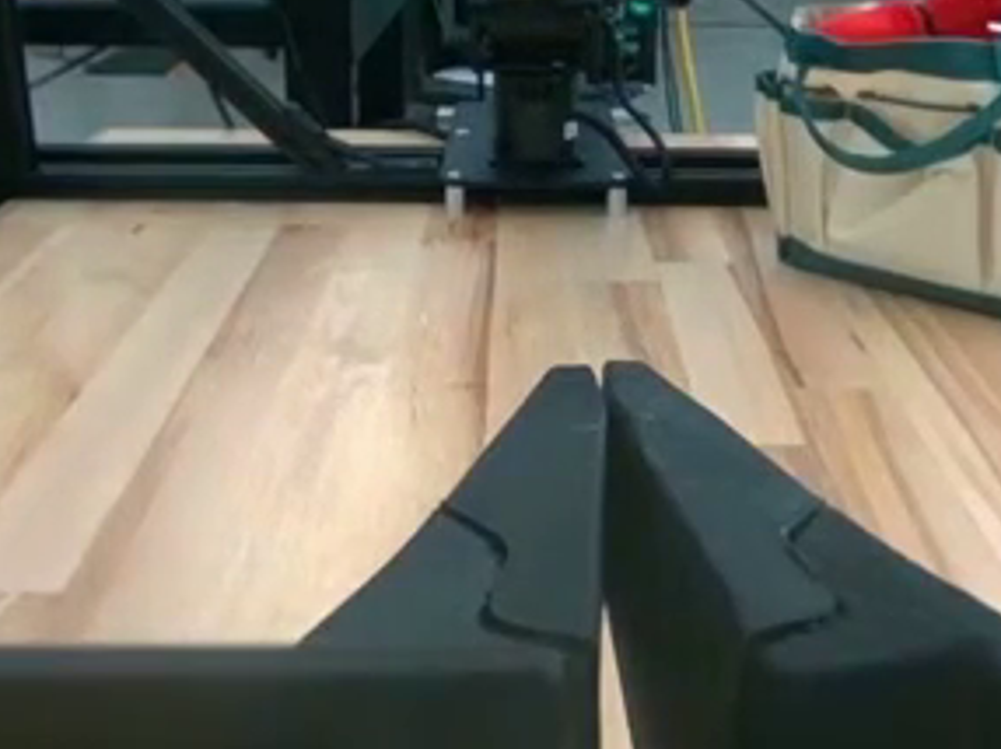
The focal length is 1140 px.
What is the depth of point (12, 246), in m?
0.69
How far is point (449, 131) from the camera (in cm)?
86.7
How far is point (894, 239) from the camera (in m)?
0.60
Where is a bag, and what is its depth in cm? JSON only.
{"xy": [964, 152], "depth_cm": 55.9}
